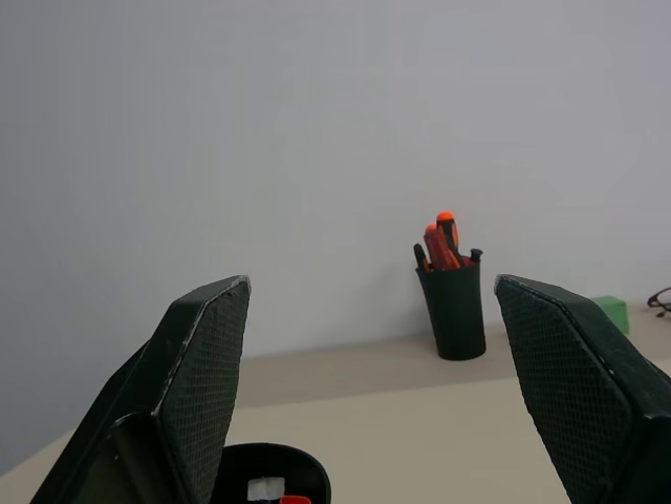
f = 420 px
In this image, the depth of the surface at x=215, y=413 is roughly 8 cm.
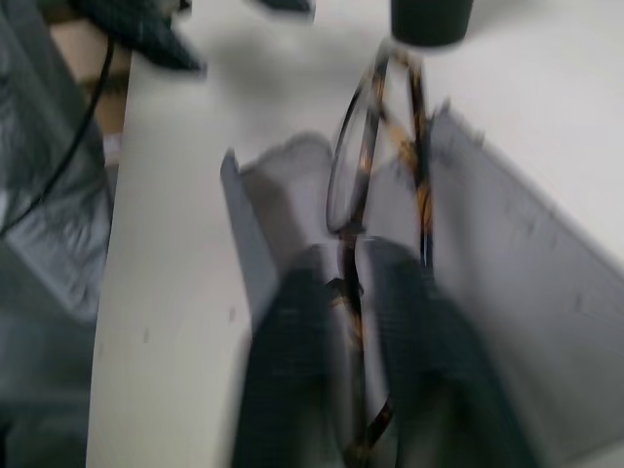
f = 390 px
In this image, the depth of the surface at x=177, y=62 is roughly 15 cm.
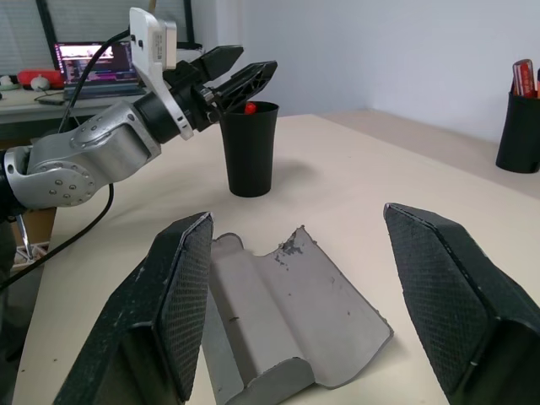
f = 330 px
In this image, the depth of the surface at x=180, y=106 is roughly 31 cm.
